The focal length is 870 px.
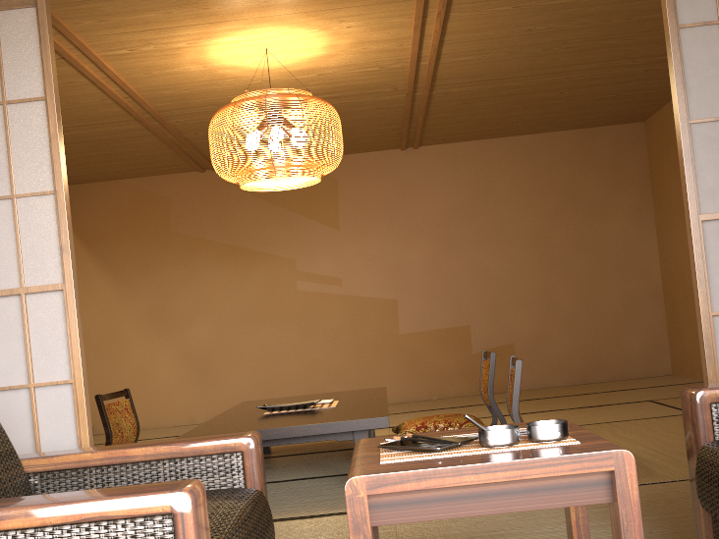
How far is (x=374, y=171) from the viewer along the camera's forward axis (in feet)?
28.5

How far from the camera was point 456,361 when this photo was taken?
853cm

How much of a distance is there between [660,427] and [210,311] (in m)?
4.82

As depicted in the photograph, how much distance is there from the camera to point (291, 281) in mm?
8629

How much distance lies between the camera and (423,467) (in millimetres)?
1615

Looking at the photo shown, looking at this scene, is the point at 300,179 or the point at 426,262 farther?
the point at 426,262

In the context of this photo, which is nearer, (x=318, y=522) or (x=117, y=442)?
(x=318, y=522)

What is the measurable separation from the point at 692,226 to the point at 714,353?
392 mm

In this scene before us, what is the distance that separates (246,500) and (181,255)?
687 centimetres

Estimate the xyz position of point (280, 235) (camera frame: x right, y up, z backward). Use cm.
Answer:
(-78, 34, -866)

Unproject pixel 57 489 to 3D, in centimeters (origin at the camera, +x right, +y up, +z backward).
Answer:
(-78, -57, -223)

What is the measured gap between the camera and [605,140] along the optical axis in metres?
8.63

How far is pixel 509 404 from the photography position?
4519 mm

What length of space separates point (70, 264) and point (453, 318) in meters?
6.17

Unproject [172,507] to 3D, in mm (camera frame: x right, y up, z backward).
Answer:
(-322, -409, -1479)

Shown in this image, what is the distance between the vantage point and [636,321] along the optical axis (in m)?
8.51

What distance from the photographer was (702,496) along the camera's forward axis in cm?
212

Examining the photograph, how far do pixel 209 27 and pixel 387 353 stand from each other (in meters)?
4.42

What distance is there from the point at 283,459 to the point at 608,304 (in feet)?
14.2

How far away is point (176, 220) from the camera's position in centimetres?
870

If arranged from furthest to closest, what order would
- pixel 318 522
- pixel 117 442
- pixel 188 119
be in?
pixel 188 119 > pixel 117 442 > pixel 318 522

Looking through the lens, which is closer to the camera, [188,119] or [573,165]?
[188,119]

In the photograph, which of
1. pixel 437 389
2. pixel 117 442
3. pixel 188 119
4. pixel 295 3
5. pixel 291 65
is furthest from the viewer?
pixel 437 389
